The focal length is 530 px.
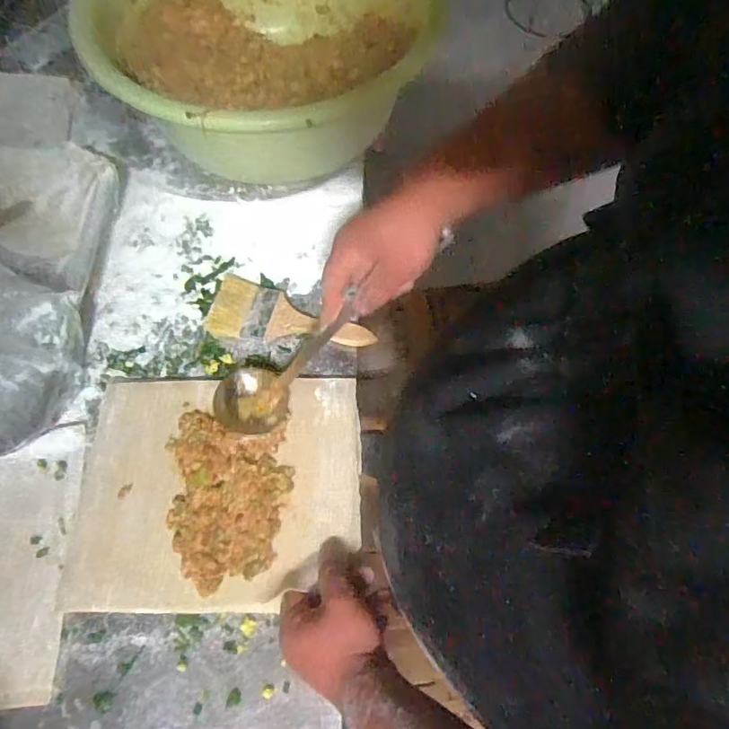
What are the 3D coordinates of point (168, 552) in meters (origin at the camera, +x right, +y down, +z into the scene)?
(-0.188, 0.181, 0.508)

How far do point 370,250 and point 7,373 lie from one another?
40.7 cm

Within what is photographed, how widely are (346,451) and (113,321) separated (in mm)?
325

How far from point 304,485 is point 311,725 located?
0.686ft

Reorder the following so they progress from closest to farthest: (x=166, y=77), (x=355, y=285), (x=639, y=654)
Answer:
1. (x=639, y=654)
2. (x=355, y=285)
3. (x=166, y=77)

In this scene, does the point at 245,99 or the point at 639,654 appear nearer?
the point at 639,654

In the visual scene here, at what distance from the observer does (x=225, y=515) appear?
519mm

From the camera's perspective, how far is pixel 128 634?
0.49m

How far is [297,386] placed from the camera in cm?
58.2

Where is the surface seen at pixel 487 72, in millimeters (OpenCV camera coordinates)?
(139, -329, 594)

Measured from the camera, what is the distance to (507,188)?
0.43m

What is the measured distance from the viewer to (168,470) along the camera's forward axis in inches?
21.46

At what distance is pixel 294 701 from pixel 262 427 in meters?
0.25

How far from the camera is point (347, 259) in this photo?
1.539 feet

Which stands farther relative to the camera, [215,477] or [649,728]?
[215,477]

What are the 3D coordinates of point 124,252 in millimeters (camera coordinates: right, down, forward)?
(-304, -141, 669)

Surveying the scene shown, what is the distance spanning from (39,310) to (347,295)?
348mm

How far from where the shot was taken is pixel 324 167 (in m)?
0.71

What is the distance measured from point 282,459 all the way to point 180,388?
14.2 centimetres

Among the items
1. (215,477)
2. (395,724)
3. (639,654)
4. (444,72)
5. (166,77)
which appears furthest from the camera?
(166,77)

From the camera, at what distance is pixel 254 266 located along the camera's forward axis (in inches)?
25.96

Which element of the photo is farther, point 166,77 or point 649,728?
point 166,77

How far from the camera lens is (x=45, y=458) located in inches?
21.90
